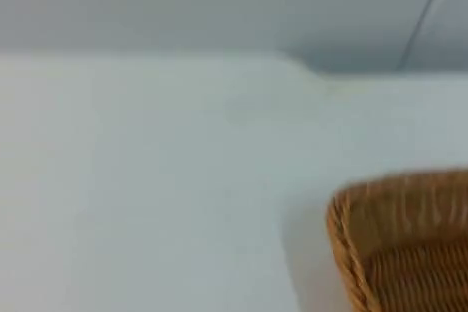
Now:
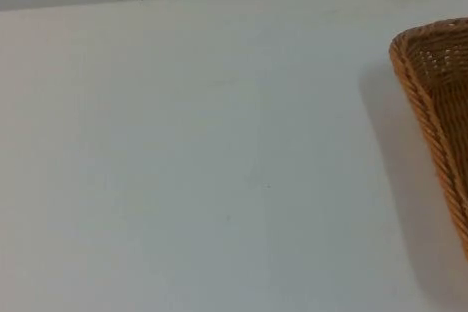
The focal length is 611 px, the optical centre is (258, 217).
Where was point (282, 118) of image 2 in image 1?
[180, 292]
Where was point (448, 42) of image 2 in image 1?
[397, 205]
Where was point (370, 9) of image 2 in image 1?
[291, 107]
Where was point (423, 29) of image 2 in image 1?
[368, 190]
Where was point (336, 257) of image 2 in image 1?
out of view
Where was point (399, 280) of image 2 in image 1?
out of view
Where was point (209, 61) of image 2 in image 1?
[79, 183]
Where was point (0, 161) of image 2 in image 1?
out of view
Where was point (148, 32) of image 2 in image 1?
out of view
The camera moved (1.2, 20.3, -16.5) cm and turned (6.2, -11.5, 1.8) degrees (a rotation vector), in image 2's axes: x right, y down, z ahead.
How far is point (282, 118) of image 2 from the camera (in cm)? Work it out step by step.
In image 1: (180, 292)
Lens distortion: small
Corrected for the turn = (180, 292) rotated by (-6.2, 11.5, -1.8) degrees = (306, 360)
Parallax in y = 360 - 118 = 242 px
Pixels from centre = 360 - 217 = 143 px
Depth = (focal length * move down - pixels from centre * move ahead) / parallax = (611 * 20.3 - 143 * (-16.5)) / 242 = (12403.3 - (-2359.5)) / 242 = 14762.8 / 242 = 61.0 cm
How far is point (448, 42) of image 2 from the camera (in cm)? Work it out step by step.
In image 1: (397, 205)
Lens distortion: small
Corrected for the turn = (397, 205) rotated by (-6.2, 11.5, -1.8) degrees = (536, 266)
Parallax in y = 266 - 42 = 224 px
Pixels from centre = 266 - 217 = 49 px
Depth = (focal length * move down - pixels from centre * move ahead) / parallax = (611 * 20.3 - 49 * (-16.5)) / 224 = (12403.3 - (-808.5)) / 224 = 13211.8 / 224 = 59.0 cm
